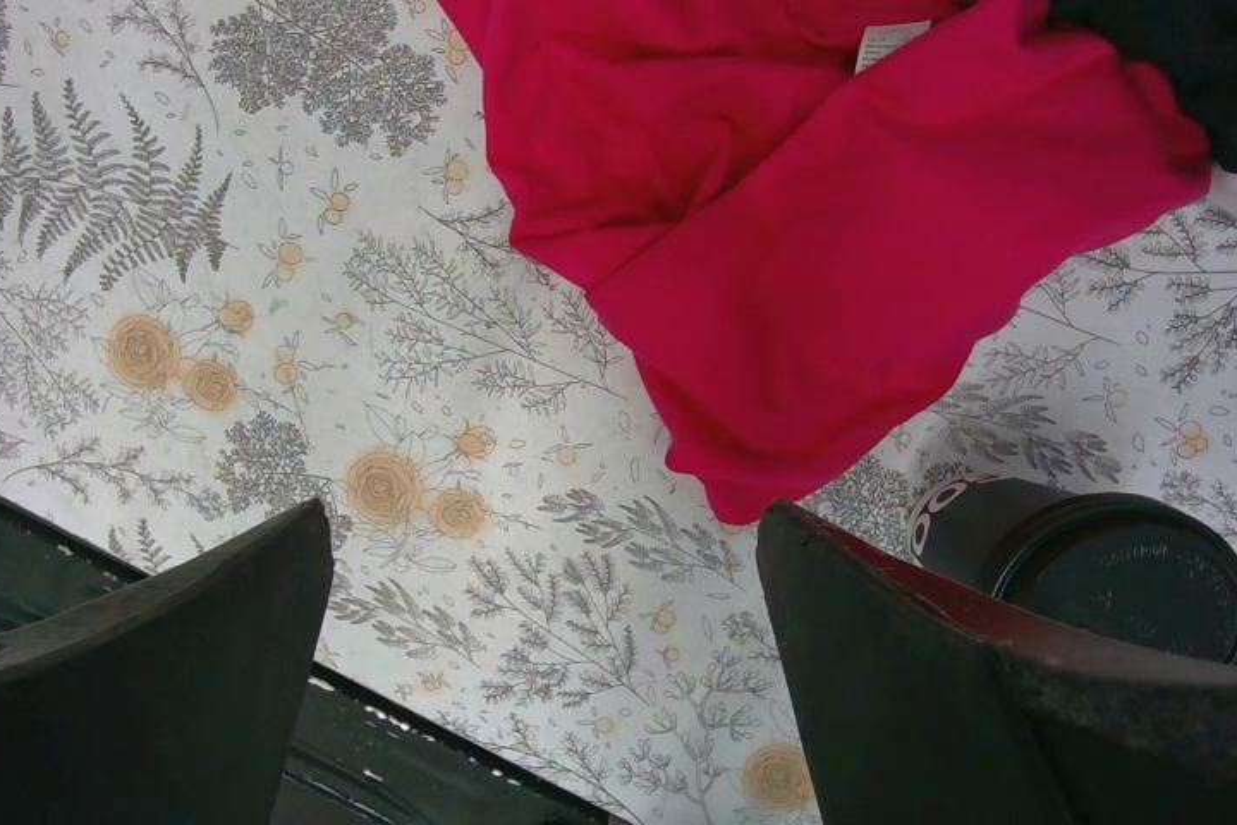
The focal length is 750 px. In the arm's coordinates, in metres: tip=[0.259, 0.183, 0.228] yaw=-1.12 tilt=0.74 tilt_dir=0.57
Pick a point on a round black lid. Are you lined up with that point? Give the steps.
Round black lid: at (1133, 580)
Spot straight below the gripper: (596, 394)
Offset right in the image ≈ 0.185 m
Offset up in the image ≈ -0.049 m
Image right, in the arm's axes = (cos(yaw), sin(yaw)) = (cos(-1.12), sin(-1.12)) = (0.436, -0.900)
Image up, in the arm's axes = (-sin(yaw), cos(yaw)) = (0.900, 0.436)
Move = offset right * image right + offset up * image up = 0.185 * (0.436, -0.900) + (-0.049) * (0.900, 0.436) = (0.037, -0.188) m
Target = tip + move = (0.259, 0.183) + (0.037, -0.188) = (0.296, -0.005) m
Distance to move = sqrt(0.037^2 + (-0.188)^2) = 0.192 m
Lined up (within 0.02 m)? 0.192 >= 0.02, so no
